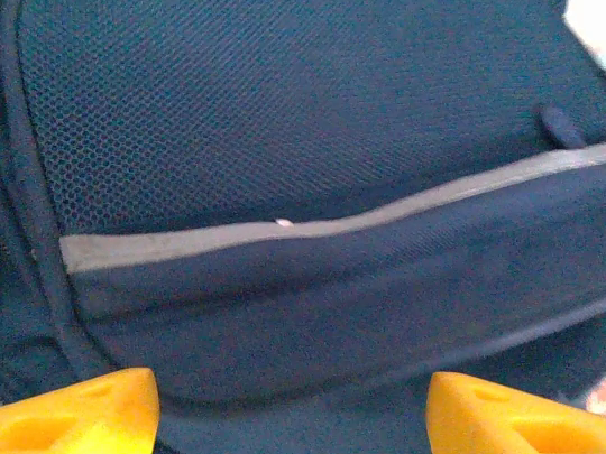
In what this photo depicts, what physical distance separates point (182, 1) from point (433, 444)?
0.154 meters

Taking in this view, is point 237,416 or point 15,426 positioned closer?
point 15,426

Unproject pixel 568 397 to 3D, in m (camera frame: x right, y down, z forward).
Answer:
(0.113, 0.073, 0.189)

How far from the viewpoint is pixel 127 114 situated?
13.8cm

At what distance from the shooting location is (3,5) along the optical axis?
0.424ft

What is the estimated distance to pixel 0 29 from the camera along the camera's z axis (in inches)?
5.00

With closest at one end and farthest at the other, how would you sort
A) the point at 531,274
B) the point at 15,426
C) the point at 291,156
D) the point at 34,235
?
1. the point at 15,426
2. the point at 34,235
3. the point at 291,156
4. the point at 531,274

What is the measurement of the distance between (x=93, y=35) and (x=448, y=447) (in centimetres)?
15.0

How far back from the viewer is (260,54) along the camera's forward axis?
0.162 m

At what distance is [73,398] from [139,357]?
63mm

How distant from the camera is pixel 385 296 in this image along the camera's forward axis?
0.547 feet

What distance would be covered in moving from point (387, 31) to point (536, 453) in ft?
0.580

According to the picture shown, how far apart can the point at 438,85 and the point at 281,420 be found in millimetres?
156

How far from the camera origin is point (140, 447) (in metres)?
0.084

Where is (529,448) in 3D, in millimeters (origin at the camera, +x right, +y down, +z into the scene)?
(32, 31, 62)

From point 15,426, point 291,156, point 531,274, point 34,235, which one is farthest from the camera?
point 531,274

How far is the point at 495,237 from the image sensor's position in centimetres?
19.0

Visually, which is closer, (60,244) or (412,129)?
(60,244)

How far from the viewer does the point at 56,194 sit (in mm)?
127

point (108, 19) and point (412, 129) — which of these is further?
point (412, 129)

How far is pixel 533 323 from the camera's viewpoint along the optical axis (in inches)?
7.43

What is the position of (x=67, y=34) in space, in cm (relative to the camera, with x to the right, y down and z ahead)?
(-7.3, -6.0, 13.5)

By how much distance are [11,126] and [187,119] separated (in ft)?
0.169
